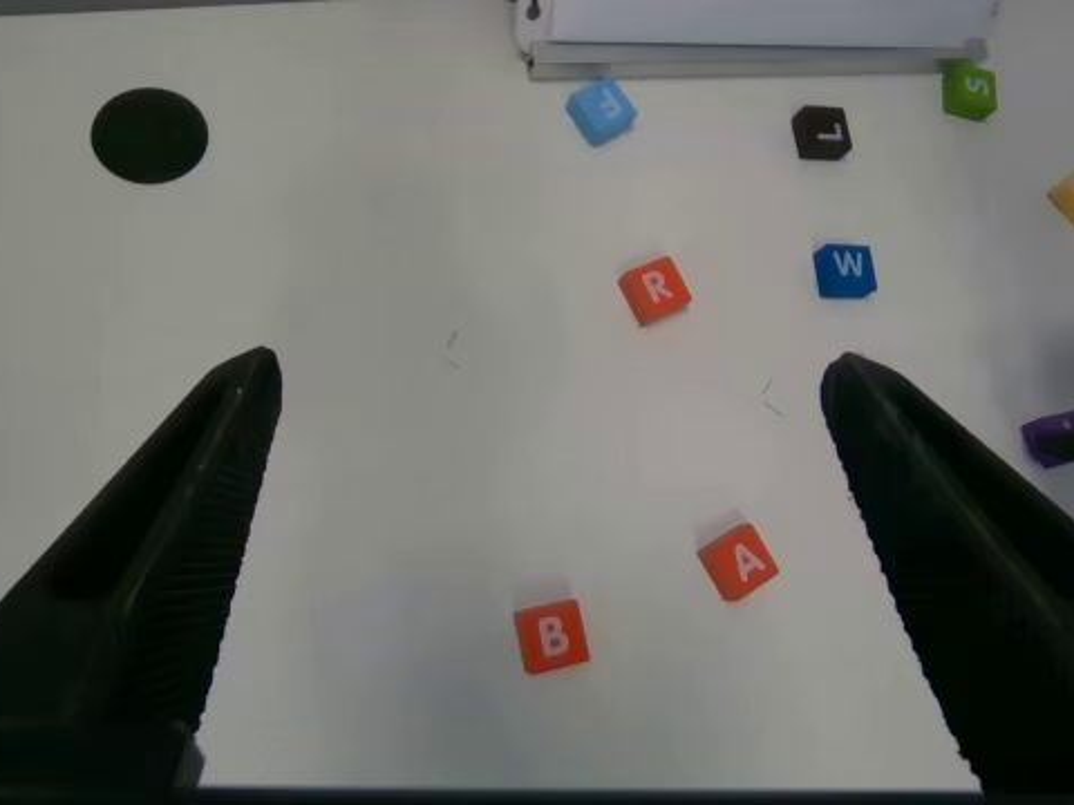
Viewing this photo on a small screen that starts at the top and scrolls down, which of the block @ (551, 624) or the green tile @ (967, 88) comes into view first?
The green tile.
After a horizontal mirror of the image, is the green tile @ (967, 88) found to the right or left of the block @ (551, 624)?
Left.
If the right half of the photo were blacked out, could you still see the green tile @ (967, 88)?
No.
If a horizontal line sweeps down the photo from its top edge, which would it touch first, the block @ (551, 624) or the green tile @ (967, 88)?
The green tile.
